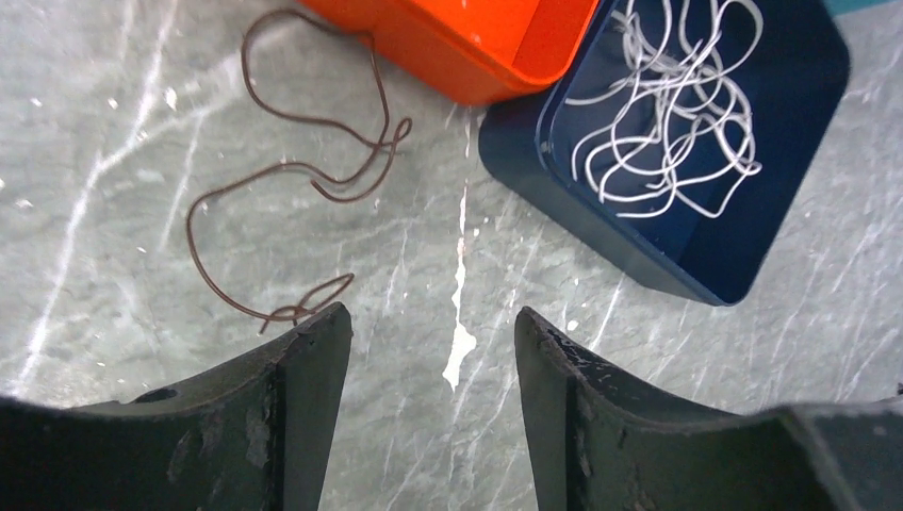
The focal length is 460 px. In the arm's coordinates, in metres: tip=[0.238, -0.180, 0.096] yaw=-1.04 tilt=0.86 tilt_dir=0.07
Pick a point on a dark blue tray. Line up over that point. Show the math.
Dark blue tray: pixel (691, 254)
Spot straight below the gripper: (354, 270)
Error right in the picture ≈ 0.234 m
Error up in the picture ≈ -0.003 m
Picture right, in the arm's axes = (cos(yaw), sin(yaw)) = (cos(-1.04), sin(-1.04)) = (0.506, -0.862)
Picture up, in the arm's axes = (-sin(yaw), cos(yaw)) = (0.862, 0.506)
Move = error right × picture right + error up × picture up = 0.234 × (0.506, -0.862) + (-0.003) × (0.862, 0.506) = (0.116, -0.203) m
Goal = tip + move = (0.238, -0.180) + (0.116, -0.203) = (0.354, -0.383) m
Distance to move = √(0.116² + (-0.203)²) = 0.234 m
Lined up before moving (within 0.02 m)? 0.234 ≥ 0.02, so no
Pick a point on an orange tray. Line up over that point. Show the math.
Orange tray: pixel (427, 39)
Spot straight below the gripper: (354, 270)
Error right in the picture ≈ 0.018 m
Error up in the picture ≈ 0.098 m
Picture right, in the arm's axes = (cos(yaw), sin(yaw)) = (cos(-1.04), sin(-1.04)) = (0.506, -0.862)
Picture up, in the arm's axes = (-sin(yaw), cos(yaw)) = (0.862, 0.506)
Move = error right × picture right + error up × picture up = 0.018 × (0.506, -0.862) + 0.098 × (0.862, 0.506) = (0.094, 0.034) m
Goal = tip + move = (0.238, -0.180) + (0.094, 0.034) = (0.332, -0.146) m
Distance to move = √(0.094² + 0.034²) = 0.100 m
Lined up before moving (within 0.02 m)? 0.100 ≥ 0.02, so no
